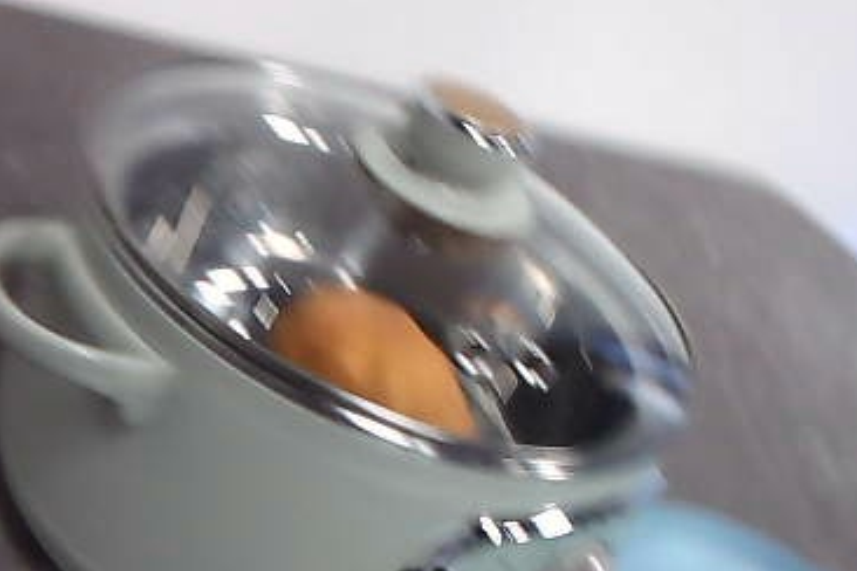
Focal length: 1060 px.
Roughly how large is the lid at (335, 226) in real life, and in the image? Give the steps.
Physical size ≈ 23.3 cm
Opposite edges: (93, 130), (686, 367)
Size in pixels = √((686 − 93)² + (367 − 130)²) = 639 px
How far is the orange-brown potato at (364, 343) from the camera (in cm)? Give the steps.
Physical size ≈ 7.7 cm
Opposite edges: (288, 305), (462, 392)
Size in pixels = √((462 − 288)² + (392 − 305)²) = 195 px
Distance = focal length × physical size ÷ size in pixels = 1060 × 7.7 ÷ 195 = 41.9 cm
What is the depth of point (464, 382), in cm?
45.4
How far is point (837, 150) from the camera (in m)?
1.261
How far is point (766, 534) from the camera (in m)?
0.595
